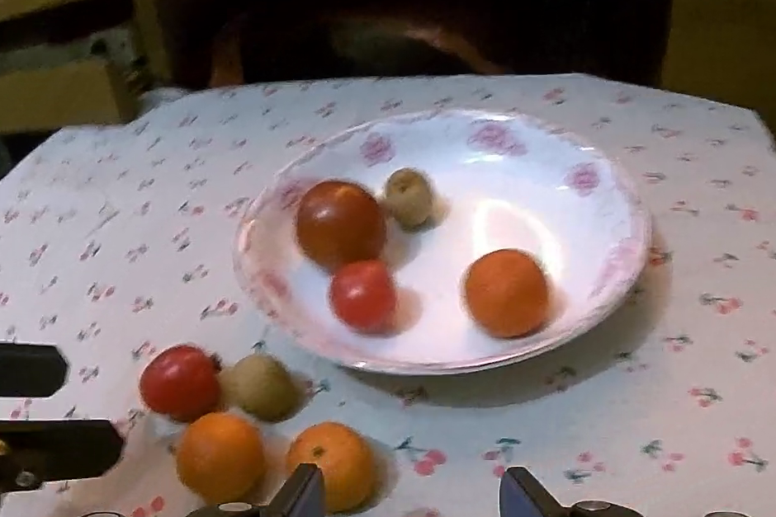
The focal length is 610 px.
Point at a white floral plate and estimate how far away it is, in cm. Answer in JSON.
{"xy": [608, 213], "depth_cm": 26.8}
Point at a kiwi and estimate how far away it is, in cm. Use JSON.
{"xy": [262, 385], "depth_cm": 23.0}
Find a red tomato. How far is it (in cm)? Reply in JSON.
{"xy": [178, 383], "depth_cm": 23.0}
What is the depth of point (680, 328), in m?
0.25
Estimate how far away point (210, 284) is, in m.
0.30
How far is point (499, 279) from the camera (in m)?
0.23
